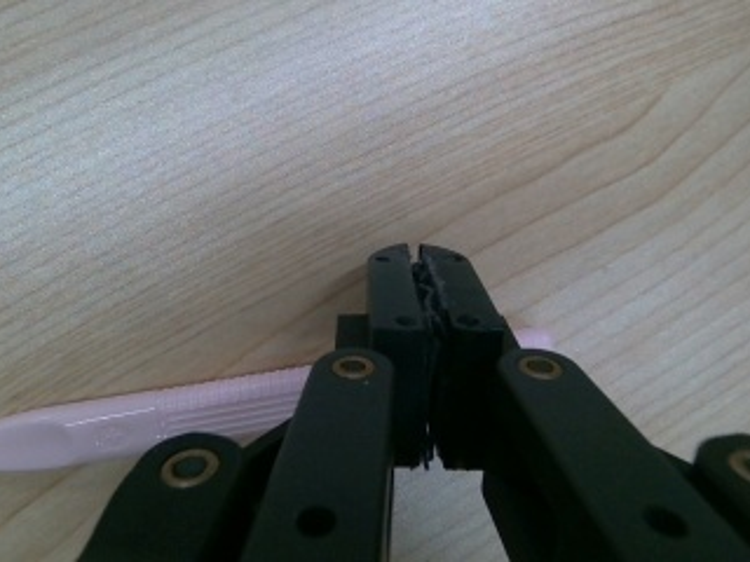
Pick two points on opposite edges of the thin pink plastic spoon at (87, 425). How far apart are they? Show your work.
True size ≈ 1.3 cm
Endpoints: (84, 400), (93, 460)
Size in pixels = √((93 − 84)² + (460 − 400)²) = 61 px
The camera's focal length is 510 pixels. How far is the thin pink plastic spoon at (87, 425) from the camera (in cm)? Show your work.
Depth = focal length × true size ÷ size in pixels = 510 × 1.3 ÷ 61 = 10.9 cm
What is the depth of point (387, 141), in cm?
10.8
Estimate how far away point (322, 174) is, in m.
0.107
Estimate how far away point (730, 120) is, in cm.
12.1
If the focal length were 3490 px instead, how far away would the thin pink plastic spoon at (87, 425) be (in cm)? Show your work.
Depth = focal length × true size ÷ size in pixels = 3490 × 1.3 ÷ 61 = 74.4 cm
